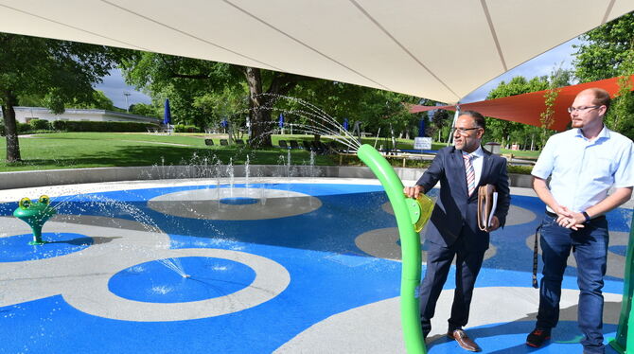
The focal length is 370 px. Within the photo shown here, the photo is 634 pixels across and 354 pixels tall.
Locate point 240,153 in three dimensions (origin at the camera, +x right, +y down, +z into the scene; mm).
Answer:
(-4151, -1263, 20109)

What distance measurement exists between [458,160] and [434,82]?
414 centimetres

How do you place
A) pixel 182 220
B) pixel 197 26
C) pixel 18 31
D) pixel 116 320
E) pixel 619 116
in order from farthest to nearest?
pixel 619 116 → pixel 182 220 → pixel 18 31 → pixel 197 26 → pixel 116 320

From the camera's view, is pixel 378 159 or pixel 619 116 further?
pixel 619 116

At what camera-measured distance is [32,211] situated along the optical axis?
221 inches

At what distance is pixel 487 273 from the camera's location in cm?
521

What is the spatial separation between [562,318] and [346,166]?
13.3 m

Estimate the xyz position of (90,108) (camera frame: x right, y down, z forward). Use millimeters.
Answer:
(-45258, -13700, 73688)

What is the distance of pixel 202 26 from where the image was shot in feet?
13.8

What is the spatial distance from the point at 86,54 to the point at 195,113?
4906cm

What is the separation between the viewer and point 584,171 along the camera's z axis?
8.79ft

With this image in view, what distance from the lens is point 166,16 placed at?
3.95 metres

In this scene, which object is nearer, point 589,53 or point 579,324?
point 579,324

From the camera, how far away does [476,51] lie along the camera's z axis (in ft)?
14.8

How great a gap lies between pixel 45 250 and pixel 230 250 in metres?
2.76

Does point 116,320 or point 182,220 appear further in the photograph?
point 182,220

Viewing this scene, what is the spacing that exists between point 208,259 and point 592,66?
29866mm

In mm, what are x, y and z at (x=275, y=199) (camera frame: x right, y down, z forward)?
(-1179, 637, 10570)

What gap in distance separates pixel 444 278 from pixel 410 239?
0.99m

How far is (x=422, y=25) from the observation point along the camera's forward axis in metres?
3.64

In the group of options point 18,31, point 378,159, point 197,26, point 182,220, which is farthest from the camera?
point 182,220

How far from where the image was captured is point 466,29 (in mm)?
3734

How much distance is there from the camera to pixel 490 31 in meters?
3.73
